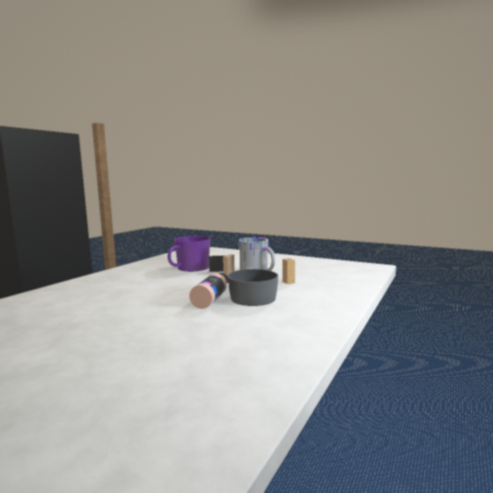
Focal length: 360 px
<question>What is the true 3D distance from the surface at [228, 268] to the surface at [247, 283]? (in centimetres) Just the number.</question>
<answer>22.1</answer>
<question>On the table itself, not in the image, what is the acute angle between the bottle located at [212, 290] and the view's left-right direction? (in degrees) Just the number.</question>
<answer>75</answer>
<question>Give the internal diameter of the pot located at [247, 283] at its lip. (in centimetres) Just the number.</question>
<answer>9.9</answer>
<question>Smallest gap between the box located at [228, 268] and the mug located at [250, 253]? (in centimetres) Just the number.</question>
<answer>1.3</answer>
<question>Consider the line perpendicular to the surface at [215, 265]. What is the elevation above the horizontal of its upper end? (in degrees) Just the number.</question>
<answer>0</answer>
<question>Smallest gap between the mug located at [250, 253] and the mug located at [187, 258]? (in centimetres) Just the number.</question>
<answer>10.3</answer>
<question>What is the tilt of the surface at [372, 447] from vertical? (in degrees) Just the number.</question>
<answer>90</answer>
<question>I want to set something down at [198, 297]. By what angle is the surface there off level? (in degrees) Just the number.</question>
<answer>90</answer>
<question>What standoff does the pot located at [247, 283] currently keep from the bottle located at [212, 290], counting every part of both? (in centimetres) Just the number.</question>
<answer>0.9</answer>
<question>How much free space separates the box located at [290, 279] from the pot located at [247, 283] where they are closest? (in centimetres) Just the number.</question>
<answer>7.3</answer>
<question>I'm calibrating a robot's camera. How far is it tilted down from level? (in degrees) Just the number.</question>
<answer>11</answer>
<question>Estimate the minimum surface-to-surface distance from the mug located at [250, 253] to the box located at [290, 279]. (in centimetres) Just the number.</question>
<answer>1.8</answer>
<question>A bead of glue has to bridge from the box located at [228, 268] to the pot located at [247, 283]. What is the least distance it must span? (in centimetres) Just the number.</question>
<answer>11.9</answer>
